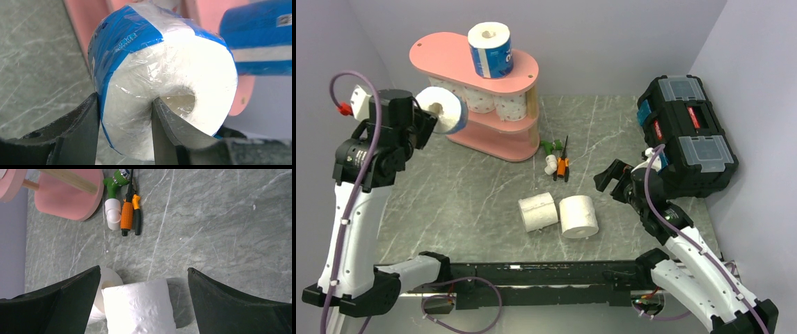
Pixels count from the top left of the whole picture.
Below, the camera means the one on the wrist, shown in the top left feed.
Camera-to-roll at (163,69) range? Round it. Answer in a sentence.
It's about 5in away.

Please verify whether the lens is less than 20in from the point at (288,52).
yes

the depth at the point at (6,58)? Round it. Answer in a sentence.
That's 16in.

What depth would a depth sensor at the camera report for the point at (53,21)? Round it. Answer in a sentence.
It's roughly 19in from the lens.

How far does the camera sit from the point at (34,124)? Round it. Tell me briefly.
Roughly 18in.

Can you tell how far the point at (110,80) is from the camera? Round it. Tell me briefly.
Roughly 5in.

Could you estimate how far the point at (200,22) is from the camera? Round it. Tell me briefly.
Looks like 11in.

